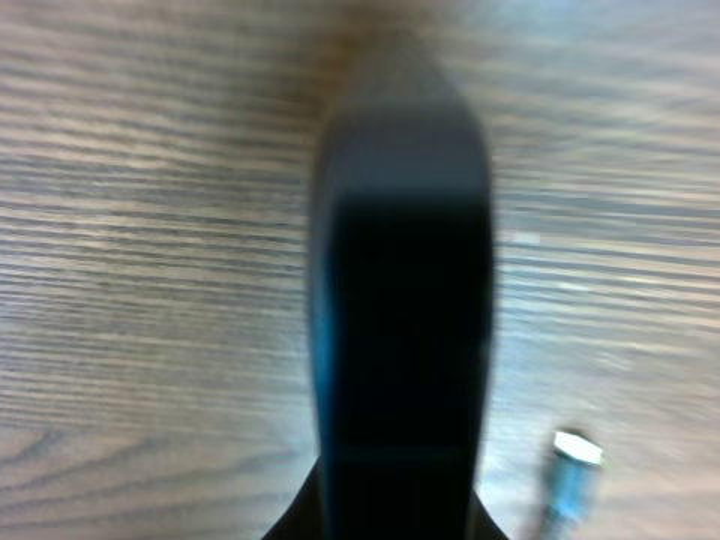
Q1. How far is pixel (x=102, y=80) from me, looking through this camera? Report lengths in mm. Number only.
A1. 113

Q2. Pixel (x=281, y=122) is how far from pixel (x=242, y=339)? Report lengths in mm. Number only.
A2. 63

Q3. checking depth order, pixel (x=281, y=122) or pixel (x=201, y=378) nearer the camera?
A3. pixel (x=281, y=122)

